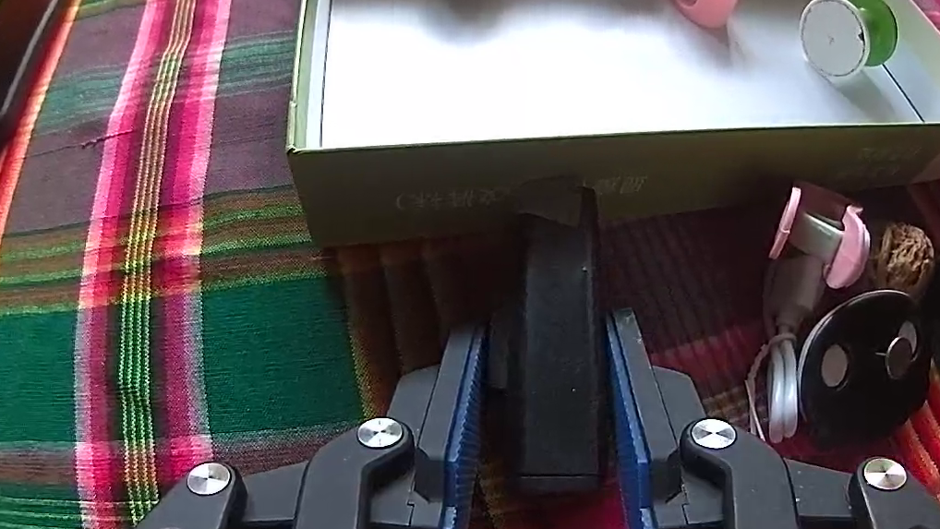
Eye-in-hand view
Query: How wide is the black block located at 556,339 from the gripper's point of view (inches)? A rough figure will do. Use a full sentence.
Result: To grasp the black block located at 556,339, the gripper must open about 1 in.
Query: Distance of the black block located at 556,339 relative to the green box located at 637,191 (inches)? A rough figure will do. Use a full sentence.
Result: Between the green box located at 637,191 and the black block located at 556,339, the distance is 2 in.
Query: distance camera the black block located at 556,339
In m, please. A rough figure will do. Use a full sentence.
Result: The black block located at 556,339 has a depth from the camera of 0.11 m.
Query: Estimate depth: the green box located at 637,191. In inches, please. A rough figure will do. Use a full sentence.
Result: The green box located at 637,191 sits 6 in from the camera.
